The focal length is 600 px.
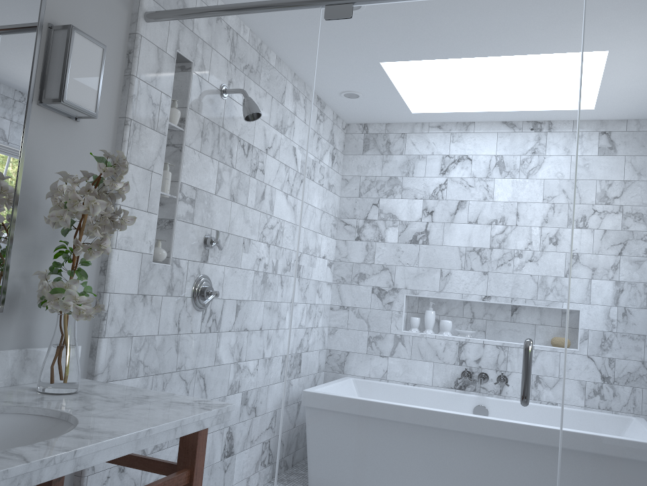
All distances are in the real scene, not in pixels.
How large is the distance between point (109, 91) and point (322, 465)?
143 inches

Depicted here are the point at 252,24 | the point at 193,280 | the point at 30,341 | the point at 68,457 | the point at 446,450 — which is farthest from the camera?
the point at 252,24

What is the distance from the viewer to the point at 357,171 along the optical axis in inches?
271

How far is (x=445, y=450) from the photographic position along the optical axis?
455cm

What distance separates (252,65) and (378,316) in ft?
9.80

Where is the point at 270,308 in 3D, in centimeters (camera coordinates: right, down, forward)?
(-49, 60, 547)

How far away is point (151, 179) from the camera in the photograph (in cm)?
550

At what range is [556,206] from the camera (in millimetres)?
6117

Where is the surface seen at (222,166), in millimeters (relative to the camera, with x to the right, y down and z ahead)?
(-978, -743, 5797)

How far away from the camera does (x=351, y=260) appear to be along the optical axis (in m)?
6.39

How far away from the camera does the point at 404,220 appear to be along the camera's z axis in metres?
6.44

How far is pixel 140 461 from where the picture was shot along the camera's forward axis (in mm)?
1793

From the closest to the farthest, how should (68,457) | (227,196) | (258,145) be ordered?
(68,457)
(227,196)
(258,145)

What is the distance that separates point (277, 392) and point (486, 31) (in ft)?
13.3

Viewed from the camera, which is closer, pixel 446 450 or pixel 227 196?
pixel 446 450

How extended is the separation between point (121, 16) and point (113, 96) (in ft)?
0.99

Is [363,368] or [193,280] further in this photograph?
[363,368]

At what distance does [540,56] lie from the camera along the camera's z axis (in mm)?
6702

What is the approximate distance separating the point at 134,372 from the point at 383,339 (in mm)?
2400

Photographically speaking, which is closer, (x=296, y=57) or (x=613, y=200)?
(x=613, y=200)

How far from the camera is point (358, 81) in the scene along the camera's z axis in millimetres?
6618

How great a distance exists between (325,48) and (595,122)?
303 centimetres

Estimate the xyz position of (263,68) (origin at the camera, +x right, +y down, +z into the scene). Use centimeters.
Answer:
(-66, -190, 649)
